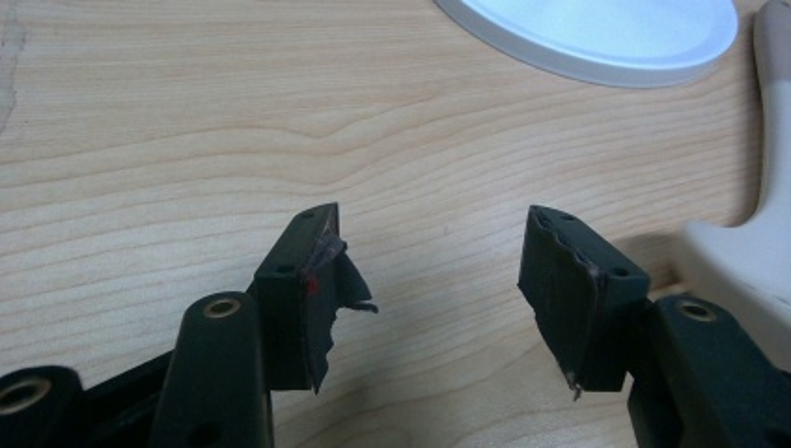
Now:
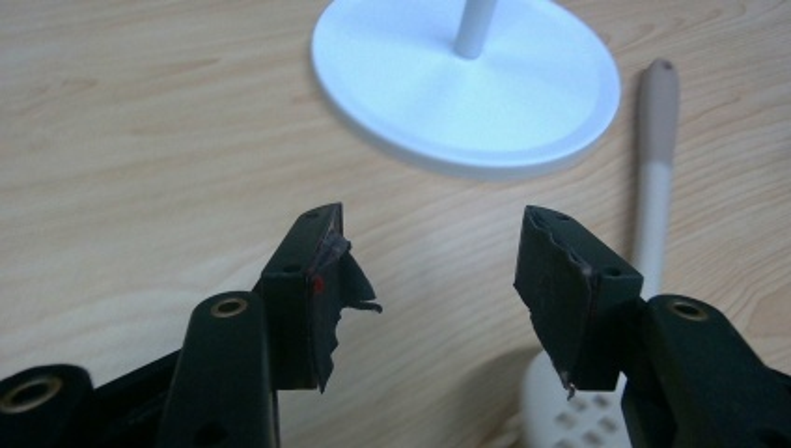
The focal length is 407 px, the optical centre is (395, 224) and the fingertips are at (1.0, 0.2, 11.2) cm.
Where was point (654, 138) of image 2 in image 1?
[779, 62]
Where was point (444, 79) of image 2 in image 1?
out of view
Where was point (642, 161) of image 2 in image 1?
[765, 84]
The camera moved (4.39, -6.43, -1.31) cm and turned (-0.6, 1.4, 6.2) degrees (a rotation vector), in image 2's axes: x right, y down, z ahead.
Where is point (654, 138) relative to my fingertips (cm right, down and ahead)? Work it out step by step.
Same point in image 1: (779, 62)
Lens distortion: small
Without the rotation = (779, 62) rotated by (0.6, -1.4, -6.2) degrees = (743, 21)
Shift in y = 21 - 138 = -117 px
Pixels from centre = 21 - 224 = -203 px
Depth = (focal length × move down - pixels from centre × move ahead) / shift = (407 × (-6.43) - (-203) × (-1.31)) / (-117) = (-2617.01 - 265.93) / (-117) = -2882.94 / (-117) = 24.6 cm
Right of the camera ≈ 15.8 cm
Down from the camera ≈ -5.3 cm
Offset = (right, down, depth) - fingertips = (15.8, -5.3, 24.6) - (1.0, 0.2, 11.2) = (14.8, -5.5, 13.4) cm
Between the fingers? no
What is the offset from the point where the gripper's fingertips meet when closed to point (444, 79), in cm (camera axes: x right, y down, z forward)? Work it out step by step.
Same point in image 1: out of view, so can't triangulate
Depth ≈ 26.1 cm
Right of the camera = (x - centre x) × depth / focal length = (444 - 395) × 26.1 / 407 = 3.1 cm
Down from the camera = (y - centre y) × depth / focal length = (79 - 224) × 26.1 / 407 = -9.3 cm
Offset = (right, down, depth) - fingertips = (3.1, -9.3, 26.1) - (1.0, 0.2, 11.2) = (2.1, -9.5, 14.9) cm
Between the fingers? no
